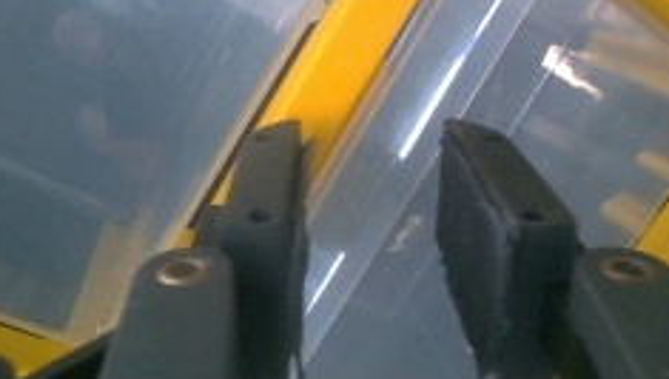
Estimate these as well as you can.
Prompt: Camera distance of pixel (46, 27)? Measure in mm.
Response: 109

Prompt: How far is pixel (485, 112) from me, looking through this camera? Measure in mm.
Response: 119

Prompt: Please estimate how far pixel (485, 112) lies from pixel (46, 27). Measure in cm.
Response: 8.3

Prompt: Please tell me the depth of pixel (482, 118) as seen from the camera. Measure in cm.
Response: 11.8

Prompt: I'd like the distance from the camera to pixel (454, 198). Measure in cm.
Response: 8.8

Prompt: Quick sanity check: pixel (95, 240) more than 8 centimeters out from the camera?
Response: yes

